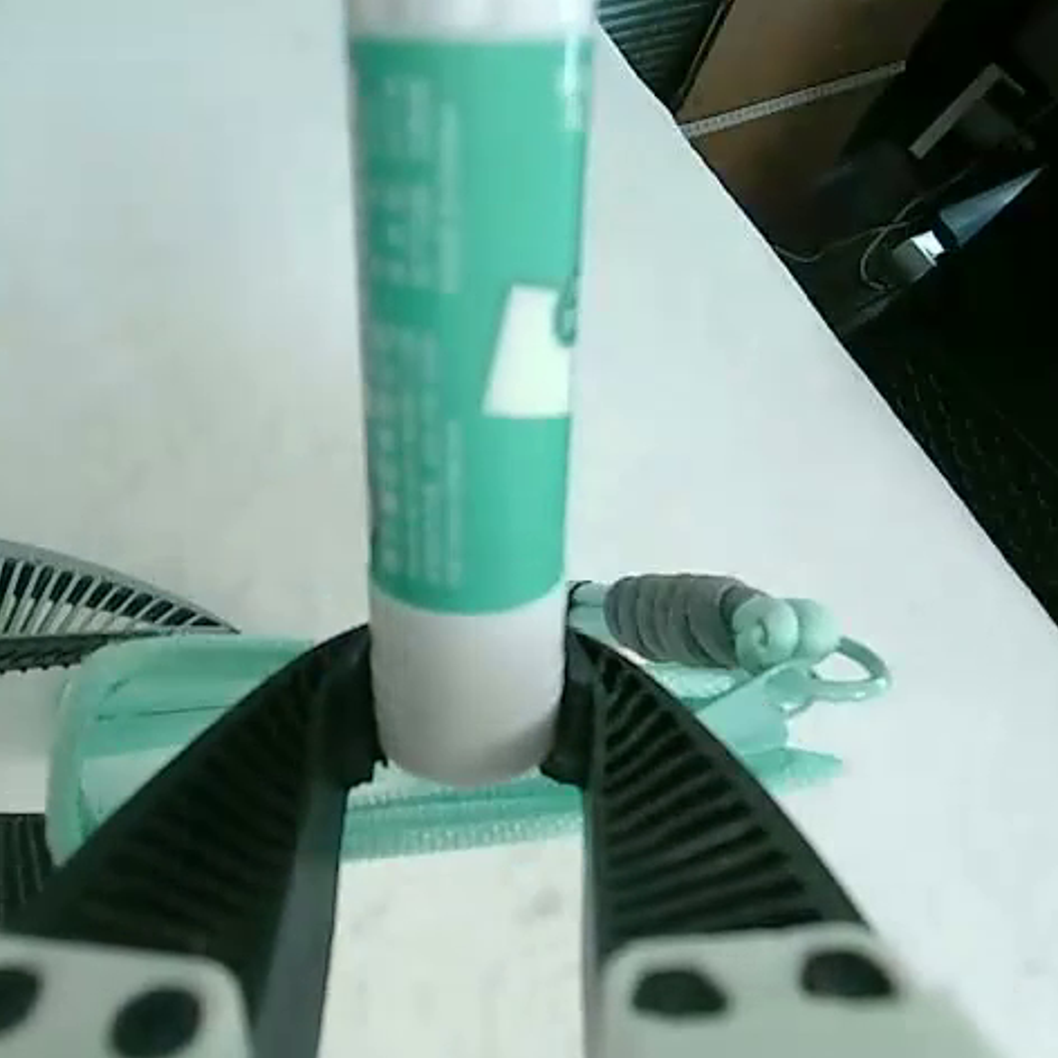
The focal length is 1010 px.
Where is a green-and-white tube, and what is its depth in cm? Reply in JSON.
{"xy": [467, 77], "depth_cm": 8.9}
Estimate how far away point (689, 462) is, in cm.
43.5
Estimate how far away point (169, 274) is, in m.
0.38
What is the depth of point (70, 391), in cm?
35.0
